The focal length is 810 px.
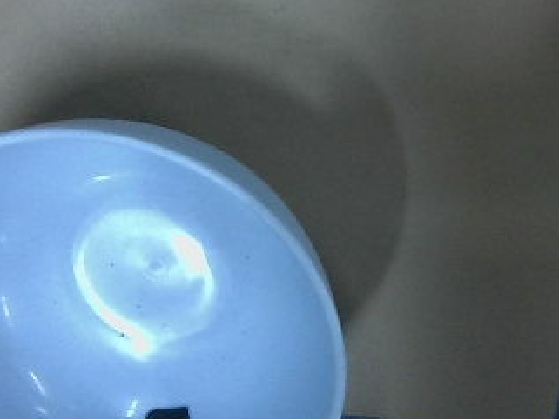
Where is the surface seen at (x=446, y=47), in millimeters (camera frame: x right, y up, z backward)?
(47, 45, -221)

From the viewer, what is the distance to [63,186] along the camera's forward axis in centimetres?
24.7

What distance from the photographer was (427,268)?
250mm

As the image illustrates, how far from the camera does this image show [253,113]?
239 millimetres

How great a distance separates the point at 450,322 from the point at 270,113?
0.288 feet

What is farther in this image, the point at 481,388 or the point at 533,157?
the point at 481,388

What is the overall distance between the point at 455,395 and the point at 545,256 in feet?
0.190

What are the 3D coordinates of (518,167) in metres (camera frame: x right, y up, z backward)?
(0.070, 0.012, -0.233)

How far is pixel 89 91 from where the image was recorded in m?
0.244

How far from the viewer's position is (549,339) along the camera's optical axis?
10.03 inches

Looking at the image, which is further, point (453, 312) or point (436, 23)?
point (453, 312)

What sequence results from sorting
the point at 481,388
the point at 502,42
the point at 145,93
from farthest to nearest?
the point at 481,388
the point at 145,93
the point at 502,42

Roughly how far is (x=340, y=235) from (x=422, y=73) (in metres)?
0.057

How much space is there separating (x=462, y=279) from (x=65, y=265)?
0.406 ft

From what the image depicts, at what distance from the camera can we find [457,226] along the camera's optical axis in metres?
0.243

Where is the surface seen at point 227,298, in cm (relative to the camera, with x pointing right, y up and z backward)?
(-1.6, -2.8, -26.1)

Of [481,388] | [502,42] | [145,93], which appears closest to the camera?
[502,42]

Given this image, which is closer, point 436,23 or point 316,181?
point 436,23

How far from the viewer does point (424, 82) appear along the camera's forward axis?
0.226 meters

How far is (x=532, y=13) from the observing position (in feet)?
0.699

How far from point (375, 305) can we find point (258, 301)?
3.7 cm

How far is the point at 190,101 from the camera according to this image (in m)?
0.241

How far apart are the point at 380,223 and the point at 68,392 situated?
0.114 meters
